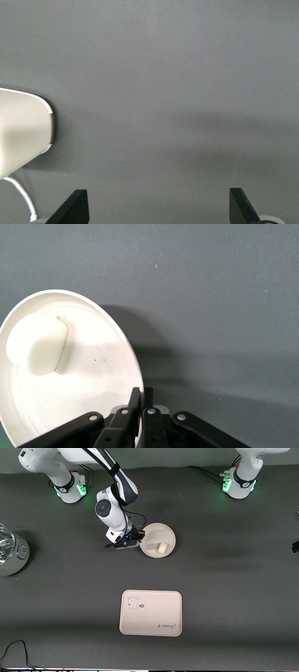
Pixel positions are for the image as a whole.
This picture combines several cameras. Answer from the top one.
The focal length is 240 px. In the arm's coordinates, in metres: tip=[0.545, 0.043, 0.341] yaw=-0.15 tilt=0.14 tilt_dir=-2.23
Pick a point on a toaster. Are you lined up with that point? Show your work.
Toaster: at (3, 141)
Spot straight below the gripper: (181, 108)
Error right in the picture ≈ -0.275 m
Error up in the picture ≈ -0.023 m
Picture right, in the arm's axes = (cos(yaw), sin(yaw)) = (cos(-0.15), sin(-0.15)) = (0.989, -0.149)
Picture up, in the arm's axes = (-sin(yaw), cos(yaw)) = (0.149, 0.989)
Move = error right * picture right + error up * picture up = -0.275 * (0.989, -0.149) + (-0.023) * (0.149, 0.989) = (-0.275, 0.018) m
Target = tip + move = (0.545, 0.043) + (-0.275, 0.018) = (0.270, 0.061) m
Length of the move = sqrt((-0.275)^2 + 0.018^2) = 0.276 m
Lined up (within 0.02 m)? 0.276 >= 0.02, so no
